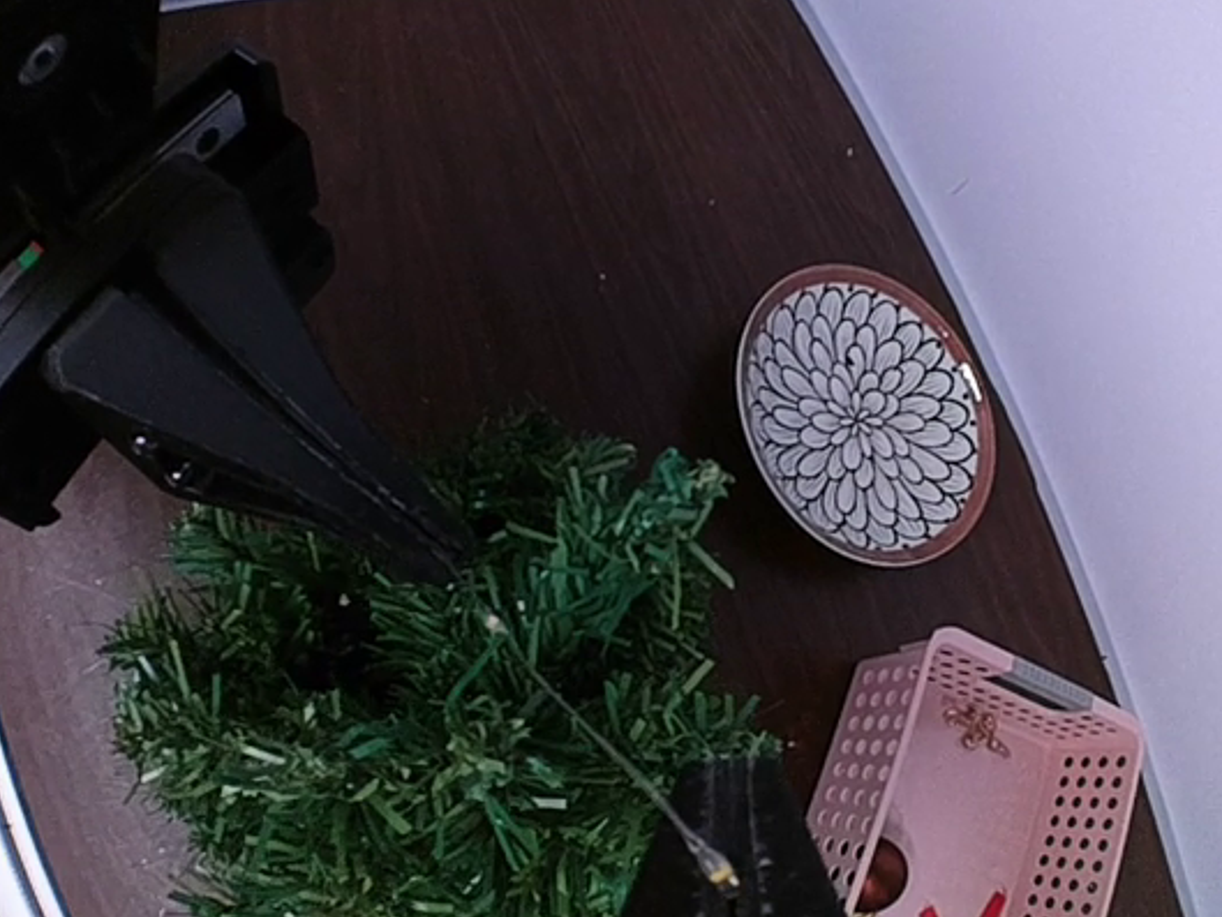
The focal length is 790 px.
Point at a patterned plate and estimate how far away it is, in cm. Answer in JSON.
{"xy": [867, 416], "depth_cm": 52.7}
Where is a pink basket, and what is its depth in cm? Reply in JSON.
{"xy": [1019, 814], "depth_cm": 46.9}
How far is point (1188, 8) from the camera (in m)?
0.426
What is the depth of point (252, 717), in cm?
15.1
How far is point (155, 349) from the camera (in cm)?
10.1
